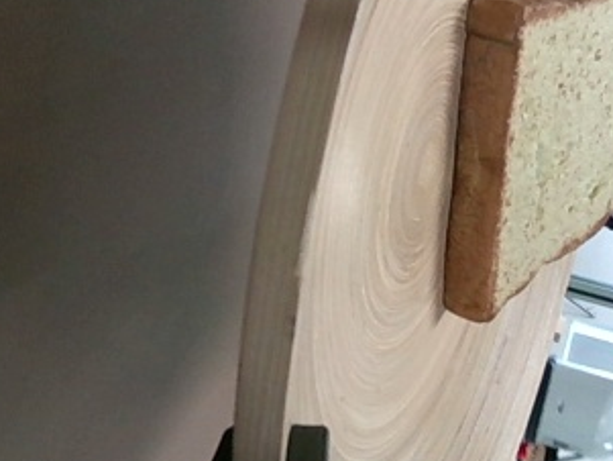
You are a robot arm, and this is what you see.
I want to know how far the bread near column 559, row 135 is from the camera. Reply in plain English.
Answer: Roughly 9.9 inches from the viewpoint.
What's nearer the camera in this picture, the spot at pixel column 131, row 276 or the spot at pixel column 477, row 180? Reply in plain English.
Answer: The spot at pixel column 477, row 180 is the nearer one.
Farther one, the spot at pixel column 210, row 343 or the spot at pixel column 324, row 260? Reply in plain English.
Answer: That's the spot at pixel column 210, row 343.
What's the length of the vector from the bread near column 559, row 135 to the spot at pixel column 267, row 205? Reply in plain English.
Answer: That's roughly 6.0 inches.
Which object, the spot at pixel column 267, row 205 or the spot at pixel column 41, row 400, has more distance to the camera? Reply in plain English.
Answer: My answer is the spot at pixel column 41, row 400.
